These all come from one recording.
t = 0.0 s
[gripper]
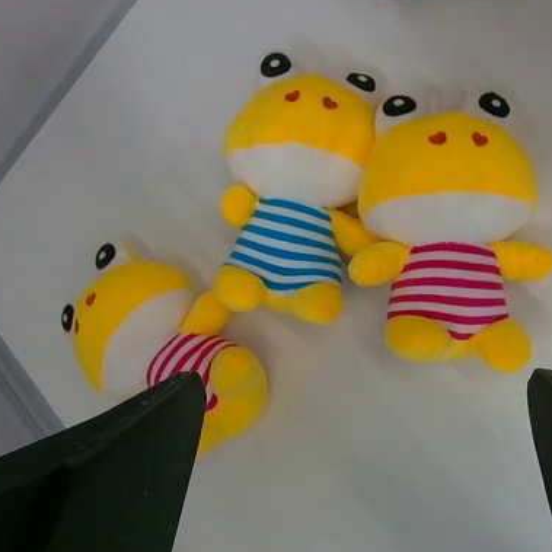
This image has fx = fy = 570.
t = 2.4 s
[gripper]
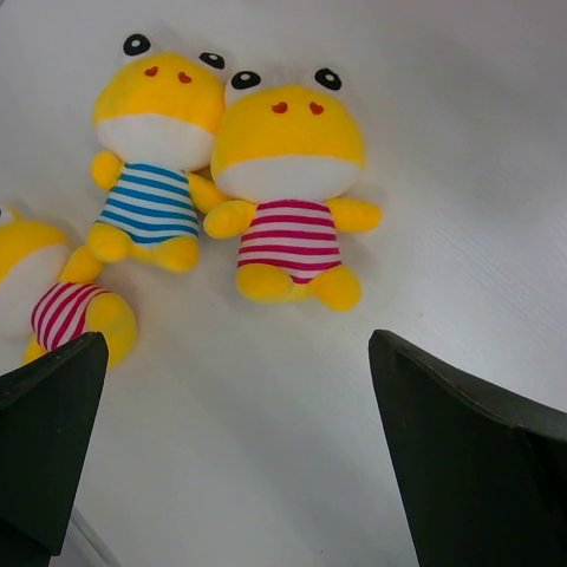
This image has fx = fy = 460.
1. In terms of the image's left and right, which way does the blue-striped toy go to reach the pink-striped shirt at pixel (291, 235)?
right
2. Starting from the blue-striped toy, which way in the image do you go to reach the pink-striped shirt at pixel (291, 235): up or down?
down
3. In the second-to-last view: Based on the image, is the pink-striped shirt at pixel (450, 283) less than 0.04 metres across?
no
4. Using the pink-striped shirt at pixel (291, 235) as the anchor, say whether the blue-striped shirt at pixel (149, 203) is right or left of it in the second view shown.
left
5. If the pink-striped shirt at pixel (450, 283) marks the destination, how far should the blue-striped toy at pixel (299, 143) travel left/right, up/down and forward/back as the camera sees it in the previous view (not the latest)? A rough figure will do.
right 0.10 metres; down 0.10 metres; back 0.02 metres
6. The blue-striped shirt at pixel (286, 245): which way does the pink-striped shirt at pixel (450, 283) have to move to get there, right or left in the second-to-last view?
left
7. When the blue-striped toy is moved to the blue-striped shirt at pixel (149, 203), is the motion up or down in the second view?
down
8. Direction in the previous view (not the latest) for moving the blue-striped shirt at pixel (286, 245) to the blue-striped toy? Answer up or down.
up
